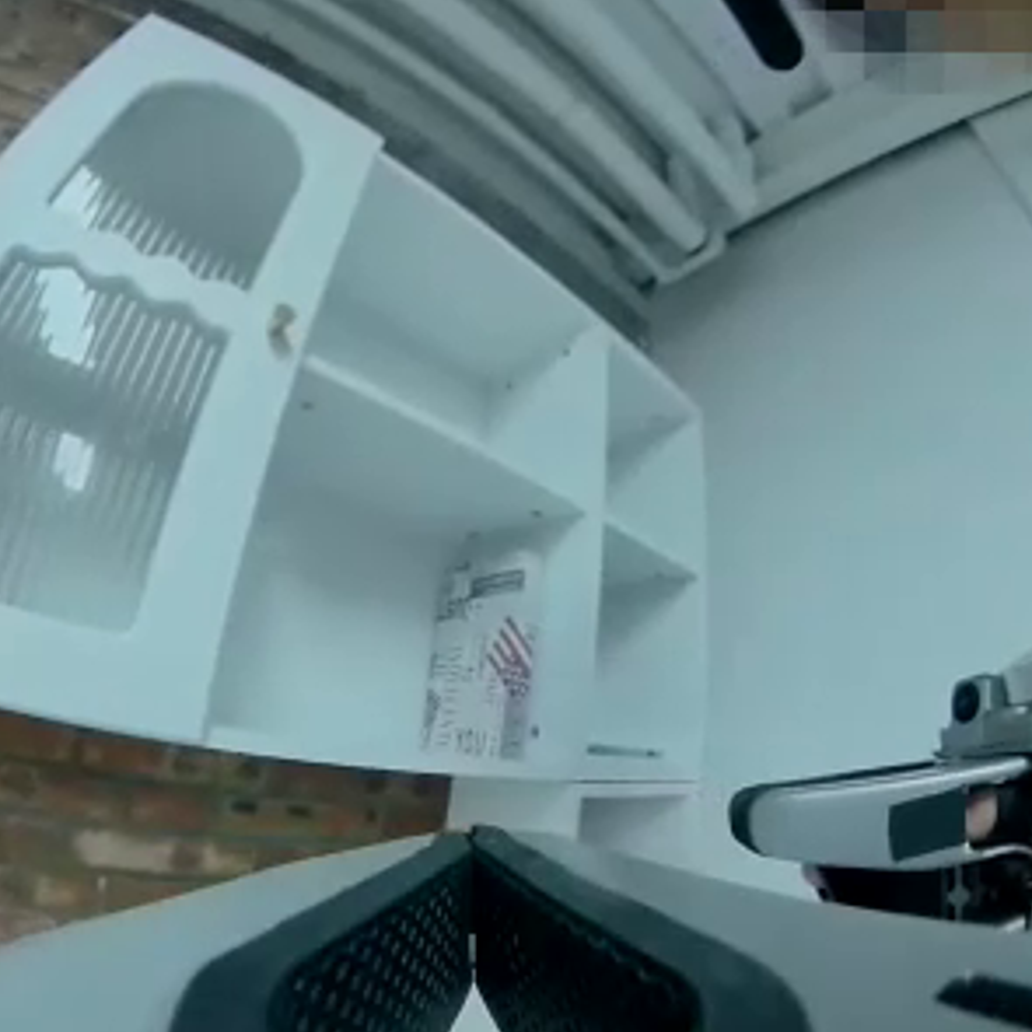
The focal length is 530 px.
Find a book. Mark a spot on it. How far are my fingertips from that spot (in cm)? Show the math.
Where the fingertips would meet: at (486, 811), depth ≈ 11.0 cm
Book: at (488, 662), depth ≈ 63.8 cm
Forward = object depth - fingertip depth = 63.8 - 11.0 = 52.8 cm
Right of the fingertips ≈ 3.8 cm
Down from the fingertips ≈ 6.2 cm
Straight-line distance = √(forward² + right² + down²) = √(52.8² + 3.8² + 6.2²) = 53.3 cm
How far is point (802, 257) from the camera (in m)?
1.087
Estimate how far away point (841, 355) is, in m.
0.963
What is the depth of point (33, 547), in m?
0.281
